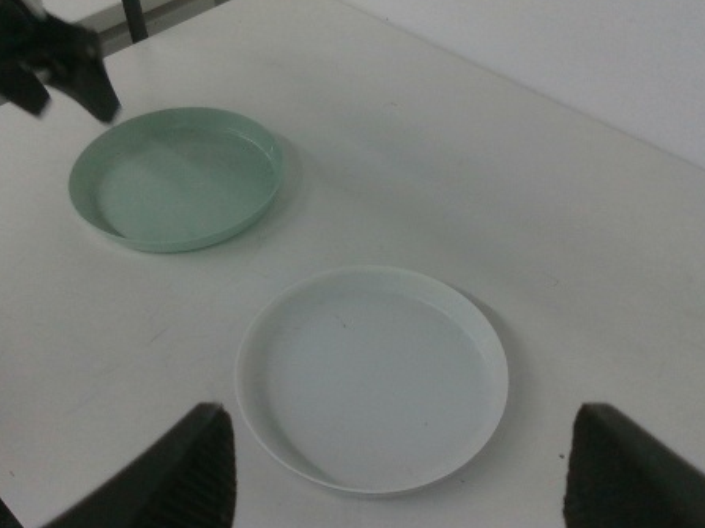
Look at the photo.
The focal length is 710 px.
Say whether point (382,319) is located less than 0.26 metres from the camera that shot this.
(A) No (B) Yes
A
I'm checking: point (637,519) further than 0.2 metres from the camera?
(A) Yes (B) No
B
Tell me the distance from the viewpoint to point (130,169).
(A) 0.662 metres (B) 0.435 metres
A
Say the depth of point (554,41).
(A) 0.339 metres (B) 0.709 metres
B
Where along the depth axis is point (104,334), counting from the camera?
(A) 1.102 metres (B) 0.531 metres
B
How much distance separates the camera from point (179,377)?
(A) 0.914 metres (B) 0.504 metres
B
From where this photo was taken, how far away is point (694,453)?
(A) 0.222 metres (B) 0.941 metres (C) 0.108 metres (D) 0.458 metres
D
